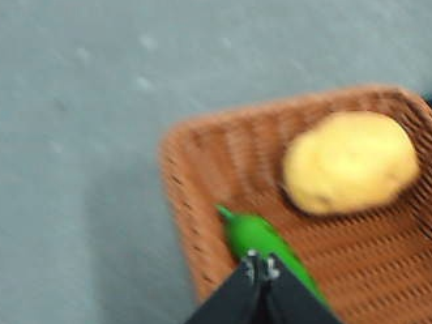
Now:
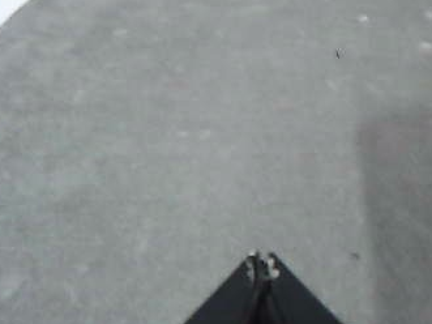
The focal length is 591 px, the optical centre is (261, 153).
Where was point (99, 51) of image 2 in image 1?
out of view
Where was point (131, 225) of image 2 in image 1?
out of view
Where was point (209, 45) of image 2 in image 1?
out of view
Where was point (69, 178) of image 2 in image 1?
out of view
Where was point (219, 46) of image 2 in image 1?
out of view
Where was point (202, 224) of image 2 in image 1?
out of view
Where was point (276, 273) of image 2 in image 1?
on the gripper
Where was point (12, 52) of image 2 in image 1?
out of view
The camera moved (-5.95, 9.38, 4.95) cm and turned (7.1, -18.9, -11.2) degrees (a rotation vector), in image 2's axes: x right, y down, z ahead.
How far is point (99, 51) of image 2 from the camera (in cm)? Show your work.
Match in image 1: out of view, so can't triangulate
Depth by eye: about 54.3 cm
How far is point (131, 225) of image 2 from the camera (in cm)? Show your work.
Match in image 1: out of view, so can't triangulate
Depth by eye: about 33.5 cm
